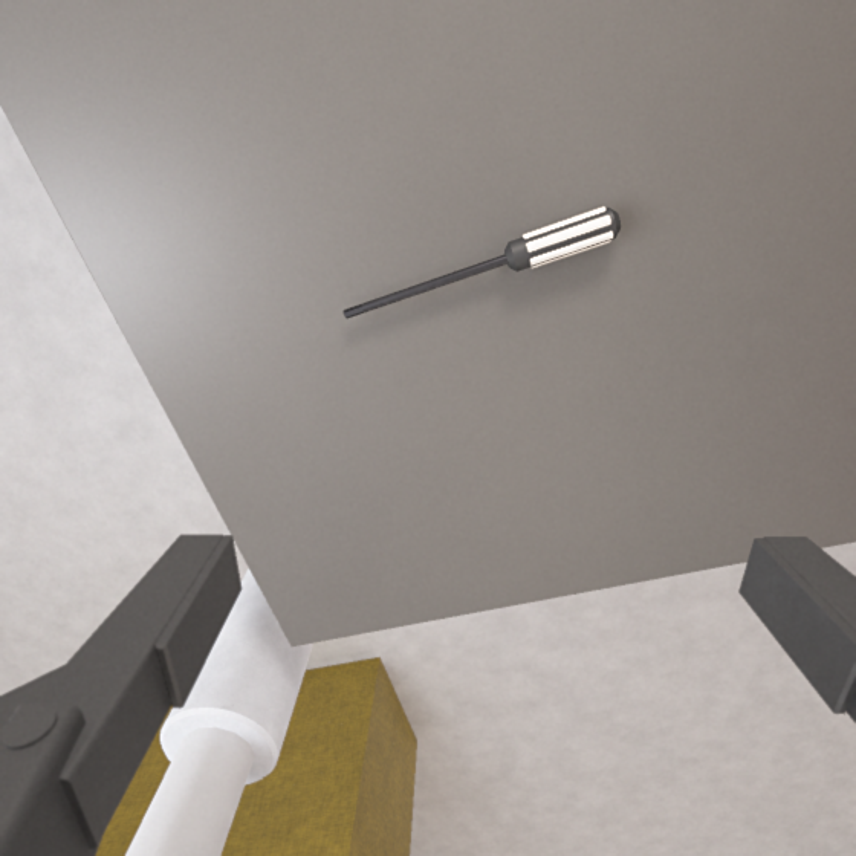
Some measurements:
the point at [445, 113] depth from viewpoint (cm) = 23.1
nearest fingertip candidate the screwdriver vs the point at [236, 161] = screwdriver
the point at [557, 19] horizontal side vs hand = right
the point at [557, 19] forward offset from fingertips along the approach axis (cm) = 19.1
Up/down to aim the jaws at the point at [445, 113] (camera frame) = up
